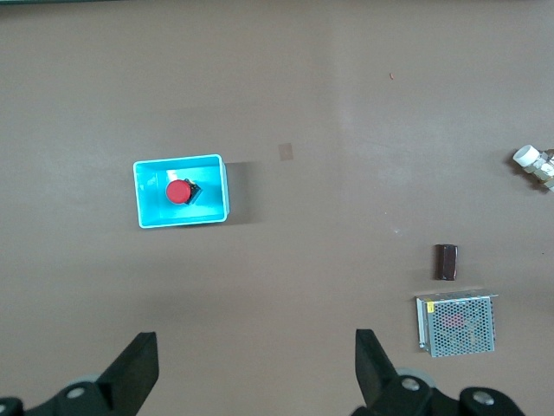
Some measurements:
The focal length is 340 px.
- How wide is the red button at (177,191) where the fingers would close on it? [centimetres] Number only.
= 3.8
